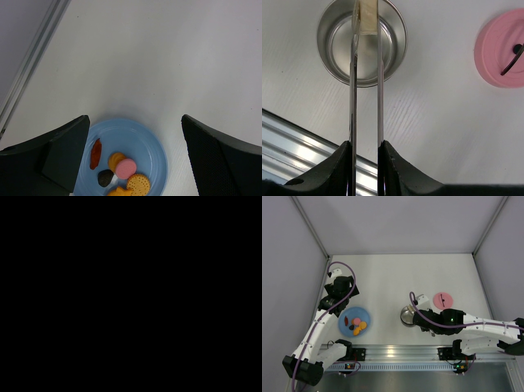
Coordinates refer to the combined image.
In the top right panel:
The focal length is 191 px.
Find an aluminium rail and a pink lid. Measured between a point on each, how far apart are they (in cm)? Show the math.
Aluminium rail: pixel (263, 131), depth ≈ 31.8 cm
Pink lid: pixel (501, 48), depth ≈ 30.2 cm
Offset in the image plane ≈ 41.4 cm
Depth offset = 31.8 - 30.2 = 1.6 cm
Total distance = √(offset in the image plane² + depth offset²) = √(41.4² + 1.6²) = 41.4 cm
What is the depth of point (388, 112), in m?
0.323
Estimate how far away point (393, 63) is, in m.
0.294
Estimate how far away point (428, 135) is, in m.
0.334
